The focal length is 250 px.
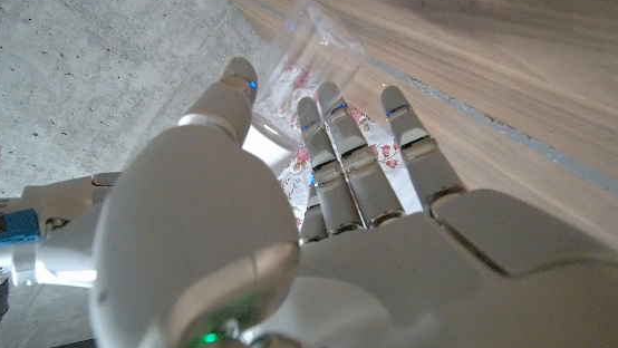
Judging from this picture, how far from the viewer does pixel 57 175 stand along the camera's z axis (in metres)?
0.67

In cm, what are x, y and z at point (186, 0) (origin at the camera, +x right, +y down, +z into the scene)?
(-32.5, -42.2, 63.3)

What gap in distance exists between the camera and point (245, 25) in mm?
759

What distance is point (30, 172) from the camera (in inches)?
24.78

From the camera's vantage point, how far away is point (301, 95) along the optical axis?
0.445 feet

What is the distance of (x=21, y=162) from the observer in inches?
23.79

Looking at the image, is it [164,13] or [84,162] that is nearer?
[164,13]

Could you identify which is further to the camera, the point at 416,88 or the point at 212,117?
the point at 416,88

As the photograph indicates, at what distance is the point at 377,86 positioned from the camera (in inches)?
14.92

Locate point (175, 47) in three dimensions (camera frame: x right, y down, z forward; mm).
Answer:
(-379, -330, 675)

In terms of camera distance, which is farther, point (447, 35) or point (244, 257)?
point (447, 35)

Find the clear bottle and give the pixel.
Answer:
(314, 60)

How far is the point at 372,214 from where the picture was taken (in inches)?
4.35

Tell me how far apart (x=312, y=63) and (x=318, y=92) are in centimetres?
1.4

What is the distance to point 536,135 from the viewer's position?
0.21m

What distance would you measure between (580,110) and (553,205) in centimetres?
16.7

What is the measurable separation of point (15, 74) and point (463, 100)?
0.86 metres

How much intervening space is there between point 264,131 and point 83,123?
791 millimetres
